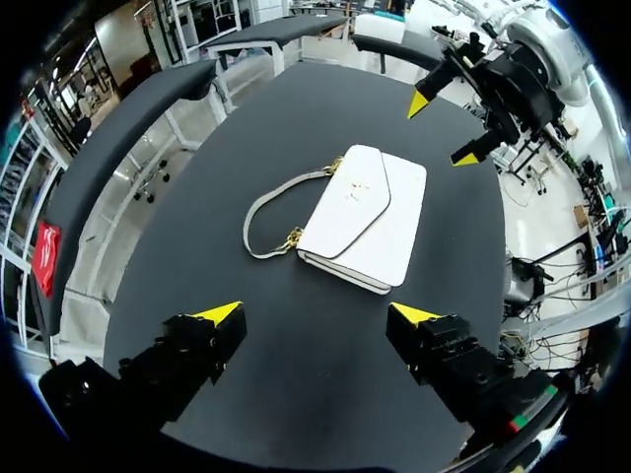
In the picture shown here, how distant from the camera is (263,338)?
249 millimetres

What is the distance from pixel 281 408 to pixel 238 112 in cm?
61.6

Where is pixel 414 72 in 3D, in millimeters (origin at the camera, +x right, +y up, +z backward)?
(1439, 2346, -2077)

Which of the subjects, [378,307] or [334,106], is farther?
[334,106]

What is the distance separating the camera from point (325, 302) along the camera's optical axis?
0.27 metres

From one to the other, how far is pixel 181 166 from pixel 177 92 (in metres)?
0.91

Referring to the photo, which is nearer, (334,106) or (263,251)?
(263,251)

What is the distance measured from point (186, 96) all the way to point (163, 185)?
0.87 meters

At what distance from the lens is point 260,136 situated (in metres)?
0.40

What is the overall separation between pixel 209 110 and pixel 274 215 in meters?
2.19

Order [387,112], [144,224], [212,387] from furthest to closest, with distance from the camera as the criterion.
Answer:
[144,224] → [387,112] → [212,387]

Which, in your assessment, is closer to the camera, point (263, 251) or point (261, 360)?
point (261, 360)

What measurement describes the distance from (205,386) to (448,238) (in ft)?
1.48

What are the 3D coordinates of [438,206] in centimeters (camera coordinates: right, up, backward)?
(22.2, 5.1, -32.8)

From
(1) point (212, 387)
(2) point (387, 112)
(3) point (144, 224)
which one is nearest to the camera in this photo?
(1) point (212, 387)

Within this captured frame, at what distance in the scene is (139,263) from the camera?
28.8cm

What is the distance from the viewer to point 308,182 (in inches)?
13.60

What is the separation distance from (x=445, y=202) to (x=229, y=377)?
0.46 metres

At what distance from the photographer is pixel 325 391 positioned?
0.22 meters

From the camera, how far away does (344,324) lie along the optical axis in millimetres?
256

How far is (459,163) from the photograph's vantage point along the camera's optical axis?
0.715 ft

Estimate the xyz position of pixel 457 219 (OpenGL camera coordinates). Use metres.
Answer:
(0.261, 0.028, -0.317)

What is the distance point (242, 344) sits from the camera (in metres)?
0.24
